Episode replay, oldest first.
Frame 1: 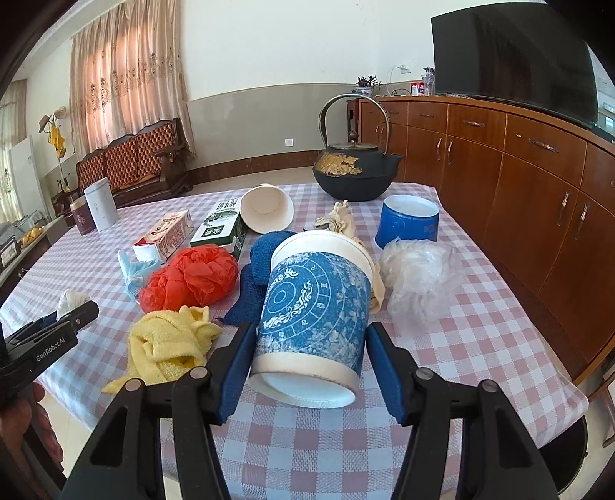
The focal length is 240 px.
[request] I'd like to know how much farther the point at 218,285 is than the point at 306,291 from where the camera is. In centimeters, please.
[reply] 8.6 cm
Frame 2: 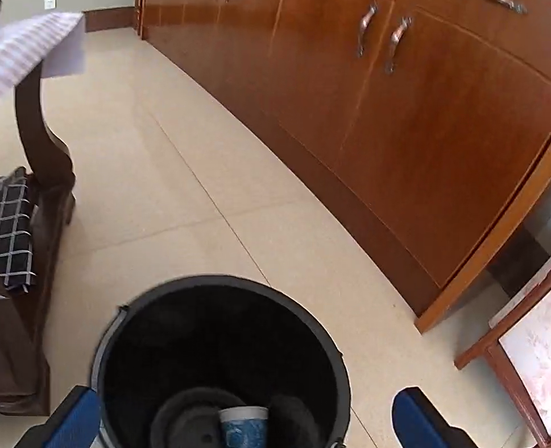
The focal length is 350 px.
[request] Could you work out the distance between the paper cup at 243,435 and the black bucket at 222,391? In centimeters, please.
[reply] 9.4 cm
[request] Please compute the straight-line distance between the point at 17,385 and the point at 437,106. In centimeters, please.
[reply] 77.8 cm
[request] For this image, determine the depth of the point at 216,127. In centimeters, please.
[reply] 114.0 cm
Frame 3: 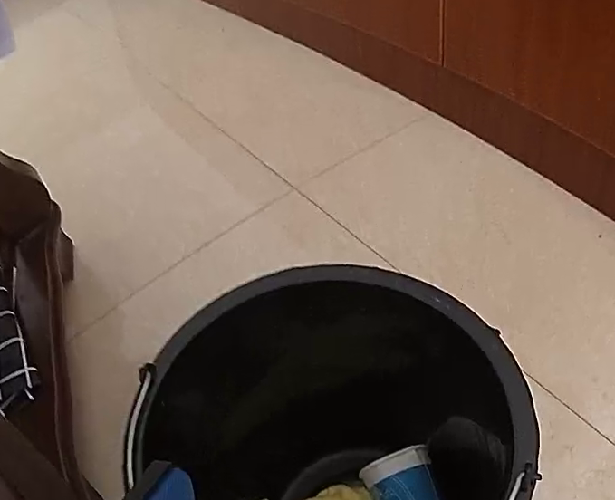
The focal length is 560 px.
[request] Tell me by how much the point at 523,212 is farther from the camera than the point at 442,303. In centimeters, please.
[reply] 37.1 cm
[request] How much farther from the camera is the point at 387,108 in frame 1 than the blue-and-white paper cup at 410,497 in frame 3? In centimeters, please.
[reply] 94.8 cm
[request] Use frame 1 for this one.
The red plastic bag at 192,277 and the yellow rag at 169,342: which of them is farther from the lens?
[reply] the red plastic bag
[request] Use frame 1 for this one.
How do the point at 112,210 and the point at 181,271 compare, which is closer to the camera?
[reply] the point at 181,271
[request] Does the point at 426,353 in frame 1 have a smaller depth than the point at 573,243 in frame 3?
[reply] yes
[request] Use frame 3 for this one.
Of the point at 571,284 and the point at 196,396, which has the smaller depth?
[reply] the point at 196,396
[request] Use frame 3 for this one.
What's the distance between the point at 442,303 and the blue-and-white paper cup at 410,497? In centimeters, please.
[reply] 19.5 cm
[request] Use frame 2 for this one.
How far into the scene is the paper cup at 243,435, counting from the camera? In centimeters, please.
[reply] 40.2 cm
